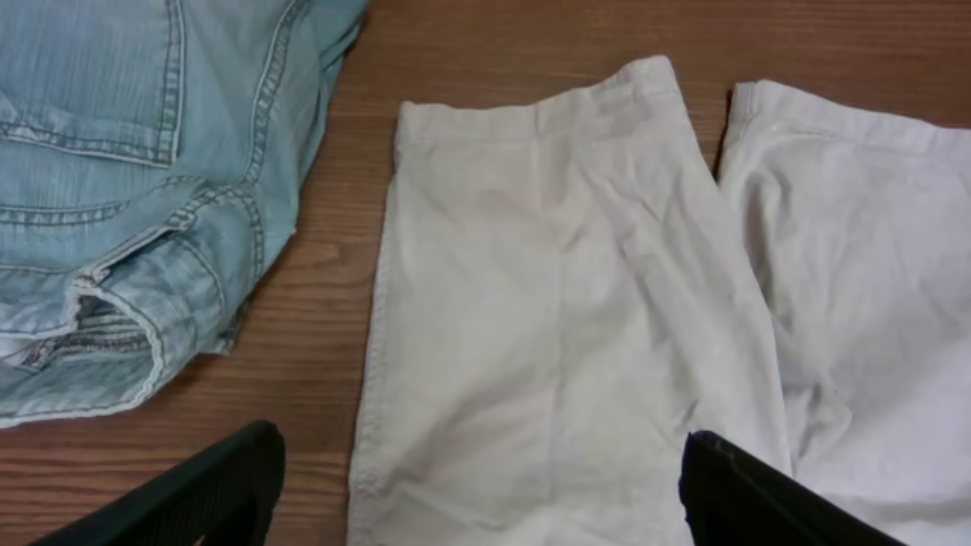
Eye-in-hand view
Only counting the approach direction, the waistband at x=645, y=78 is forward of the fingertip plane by 313 mm.
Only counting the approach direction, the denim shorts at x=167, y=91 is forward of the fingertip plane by 217 mm.
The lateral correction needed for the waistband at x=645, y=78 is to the right.
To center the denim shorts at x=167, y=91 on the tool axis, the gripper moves 177 mm to the left and 44 mm up.
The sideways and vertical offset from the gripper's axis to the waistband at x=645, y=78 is 115 mm to the right and 43 mm up.
